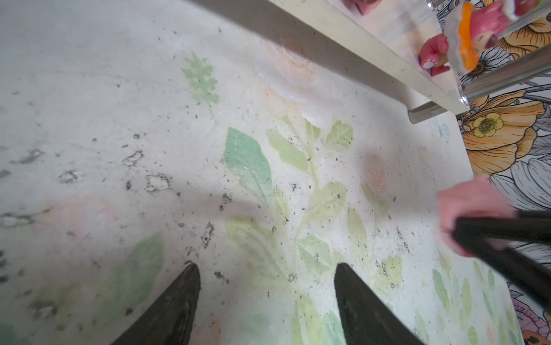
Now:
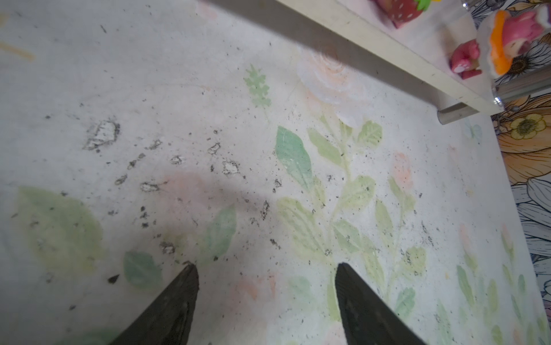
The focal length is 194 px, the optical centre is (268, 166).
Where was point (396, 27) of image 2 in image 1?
[361, 12]
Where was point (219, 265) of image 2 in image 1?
[133, 321]
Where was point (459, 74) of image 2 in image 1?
[428, 70]
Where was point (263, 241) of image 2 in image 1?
[204, 276]
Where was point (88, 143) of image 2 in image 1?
out of view
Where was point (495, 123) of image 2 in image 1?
[460, 122]
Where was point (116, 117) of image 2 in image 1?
out of view
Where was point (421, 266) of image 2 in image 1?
[397, 277]
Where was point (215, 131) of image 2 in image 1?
[136, 135]
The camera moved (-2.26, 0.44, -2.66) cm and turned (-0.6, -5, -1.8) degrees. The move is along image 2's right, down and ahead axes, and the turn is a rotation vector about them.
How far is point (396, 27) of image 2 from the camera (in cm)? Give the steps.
Same point in image 1: (361, 12)
Lens distortion: small, but non-square pixels can throw off triangulation
Depth by eye ~ 15.3 cm
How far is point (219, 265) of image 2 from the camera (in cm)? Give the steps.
Same point in image 1: (133, 321)
Lens distortion: small, but non-square pixels can throw off triangulation
Depth by eye ~ 11.5 cm
